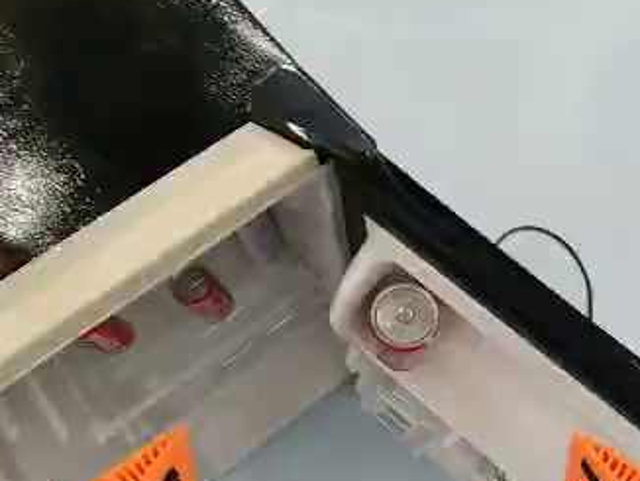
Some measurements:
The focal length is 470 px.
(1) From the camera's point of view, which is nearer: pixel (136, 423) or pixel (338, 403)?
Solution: pixel (136, 423)
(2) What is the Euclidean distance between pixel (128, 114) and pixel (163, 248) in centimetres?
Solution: 11.5
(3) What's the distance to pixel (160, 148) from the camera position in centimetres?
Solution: 37.4
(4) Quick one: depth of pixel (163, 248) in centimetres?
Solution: 33.5
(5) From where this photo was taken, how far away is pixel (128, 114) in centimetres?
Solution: 39.0
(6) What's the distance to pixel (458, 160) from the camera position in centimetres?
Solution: 129.4
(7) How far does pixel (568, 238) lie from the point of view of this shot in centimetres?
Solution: 115.6
